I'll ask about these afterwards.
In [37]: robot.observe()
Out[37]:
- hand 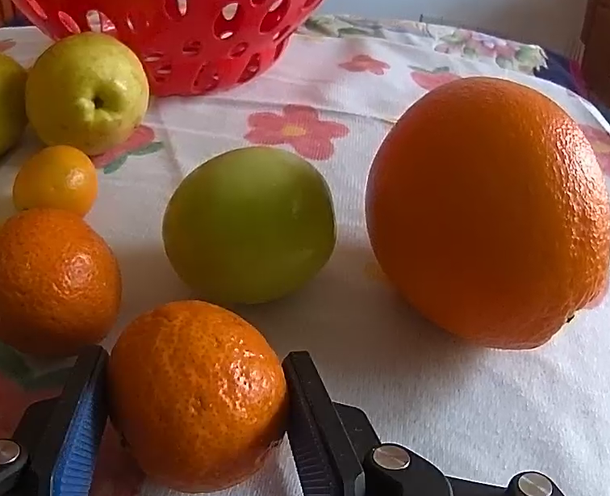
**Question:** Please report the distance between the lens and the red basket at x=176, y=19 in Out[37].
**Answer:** Roughly 21.2 cm.

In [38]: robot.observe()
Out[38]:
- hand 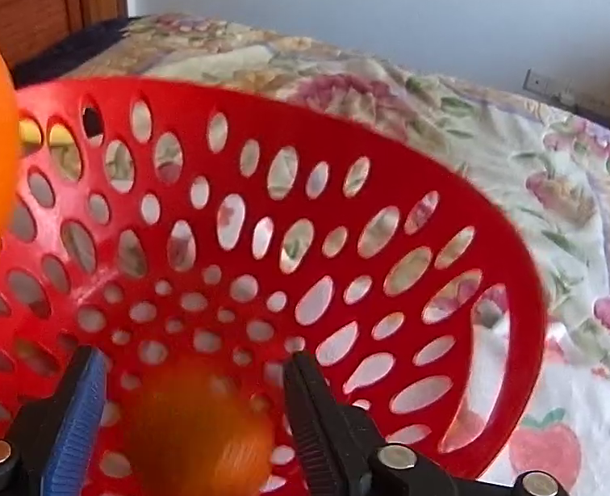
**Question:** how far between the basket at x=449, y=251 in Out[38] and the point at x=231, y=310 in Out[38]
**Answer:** Estimated: 11.4 cm.

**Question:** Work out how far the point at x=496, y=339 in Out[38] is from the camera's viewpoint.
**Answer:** Roughly 26.1 cm.

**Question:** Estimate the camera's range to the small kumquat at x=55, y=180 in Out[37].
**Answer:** It's about 16.8 cm away.

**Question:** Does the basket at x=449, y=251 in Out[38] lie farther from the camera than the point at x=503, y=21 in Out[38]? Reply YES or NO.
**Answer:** NO

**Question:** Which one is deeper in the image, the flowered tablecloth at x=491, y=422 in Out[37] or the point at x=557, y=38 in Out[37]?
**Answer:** My answer is the point at x=557, y=38 in Out[37].

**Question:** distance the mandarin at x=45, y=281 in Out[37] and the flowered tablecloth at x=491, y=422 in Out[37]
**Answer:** Roughly 13.6 cm.

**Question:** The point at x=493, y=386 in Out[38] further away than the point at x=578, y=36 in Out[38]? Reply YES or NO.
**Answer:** NO

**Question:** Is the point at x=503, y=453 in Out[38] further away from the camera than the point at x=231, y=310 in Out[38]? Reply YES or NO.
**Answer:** NO

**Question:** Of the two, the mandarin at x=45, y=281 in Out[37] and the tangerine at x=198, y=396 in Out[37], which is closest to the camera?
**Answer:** The tangerine.

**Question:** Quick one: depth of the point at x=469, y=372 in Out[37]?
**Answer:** It's about 15.5 cm away.

